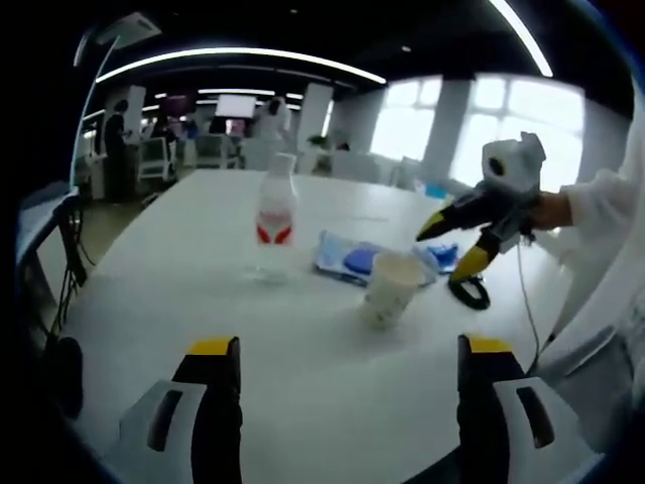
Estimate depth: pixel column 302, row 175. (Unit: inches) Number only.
40.8
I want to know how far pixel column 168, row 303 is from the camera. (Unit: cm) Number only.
20.1
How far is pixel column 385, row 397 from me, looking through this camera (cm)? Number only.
17.5
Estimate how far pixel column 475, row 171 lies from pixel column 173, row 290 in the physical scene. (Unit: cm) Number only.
298.0
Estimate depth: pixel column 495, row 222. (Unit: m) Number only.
0.212
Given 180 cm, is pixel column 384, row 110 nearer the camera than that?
no
